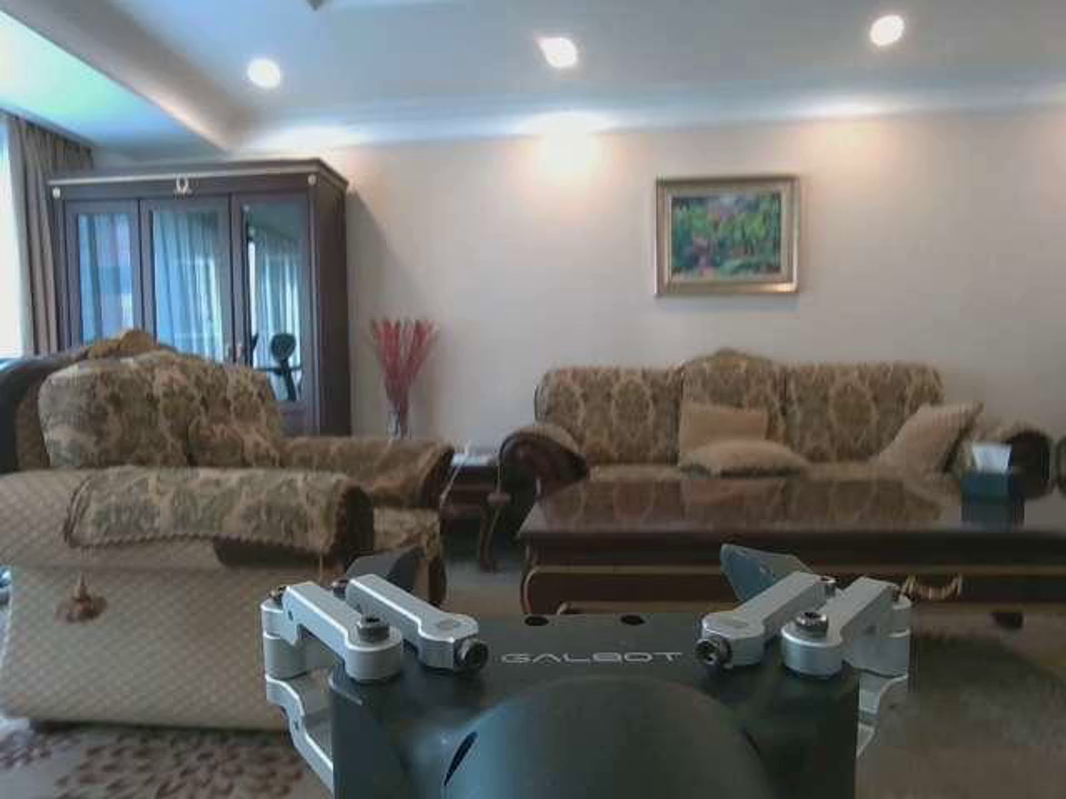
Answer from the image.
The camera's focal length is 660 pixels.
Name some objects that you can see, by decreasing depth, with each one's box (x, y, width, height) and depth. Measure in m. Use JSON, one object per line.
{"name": "red dried flower", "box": [370, 318, 68, 101], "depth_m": 3.752}
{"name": "glass vase", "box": [386, 408, 24, 31], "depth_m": 3.704}
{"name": "framed painting", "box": [656, 176, 144, 120], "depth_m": 3.651}
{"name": "curtain", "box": [77, 213, 58, 128], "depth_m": 3.620}
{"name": "curtain", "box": [7, 115, 85, 238], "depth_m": 3.614}
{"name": "curtain", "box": [152, 210, 76, 150], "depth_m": 3.604}
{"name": "curtain", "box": [250, 225, 51, 173], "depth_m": 3.539}
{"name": "dark wooden cabinet", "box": [50, 160, 301, 274], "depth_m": 3.504}
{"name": "patterned sofa", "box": [500, 350, 549, 164], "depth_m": 3.435}
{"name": "beige cushion", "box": [535, 366, 146, 98], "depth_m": 3.431}
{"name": "beige cushion", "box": [680, 403, 90, 51], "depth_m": 3.314}
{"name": "wooden side table", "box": [440, 448, 58, 123], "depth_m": 3.007}
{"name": "beige cushion", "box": [876, 403, 107, 70], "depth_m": 2.908}
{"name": "beige cushion", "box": [680, 439, 129, 37], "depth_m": 2.829}
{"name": "beige cushion", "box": [188, 418, 93, 50], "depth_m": 1.922}
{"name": "tissue box", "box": [961, 471, 62, 32], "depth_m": 1.915}
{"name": "patterned rug", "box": [0, 616, 1066, 183], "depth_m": 1.667}
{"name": "beige cushion", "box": [38, 353, 164, 115], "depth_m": 1.600}
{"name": "patterned sofa", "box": [0, 336, 451, 393], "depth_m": 1.448}

